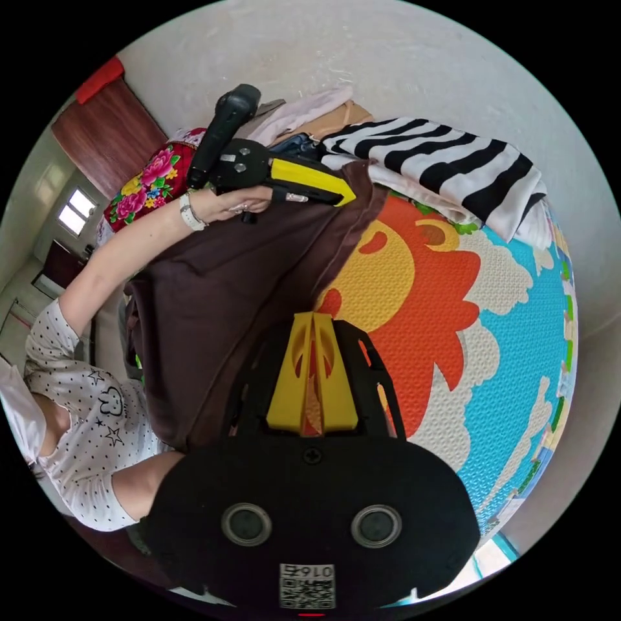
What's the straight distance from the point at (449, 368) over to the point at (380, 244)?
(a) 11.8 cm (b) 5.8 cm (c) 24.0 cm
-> (c) 24.0 cm
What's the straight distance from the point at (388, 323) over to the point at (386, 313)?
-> 1.6 cm
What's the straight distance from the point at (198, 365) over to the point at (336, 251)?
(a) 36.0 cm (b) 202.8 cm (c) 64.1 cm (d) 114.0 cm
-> (a) 36.0 cm
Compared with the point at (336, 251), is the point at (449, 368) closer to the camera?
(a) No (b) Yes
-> (b) Yes
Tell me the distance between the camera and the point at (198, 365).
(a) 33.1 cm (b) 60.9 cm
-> (a) 33.1 cm
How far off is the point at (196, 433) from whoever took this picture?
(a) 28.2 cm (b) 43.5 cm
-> (a) 28.2 cm
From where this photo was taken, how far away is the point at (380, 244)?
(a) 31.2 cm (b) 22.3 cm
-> (a) 31.2 cm
